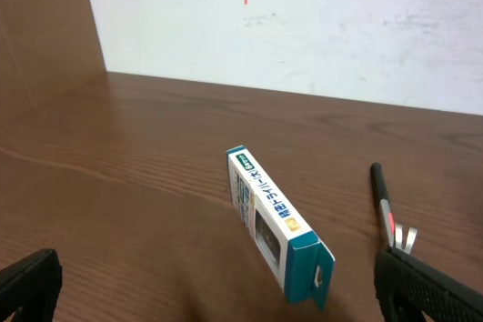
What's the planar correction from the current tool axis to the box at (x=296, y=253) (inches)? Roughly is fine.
2 right, 3 down
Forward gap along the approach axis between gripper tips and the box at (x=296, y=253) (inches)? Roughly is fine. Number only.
3
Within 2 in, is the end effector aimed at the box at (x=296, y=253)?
No
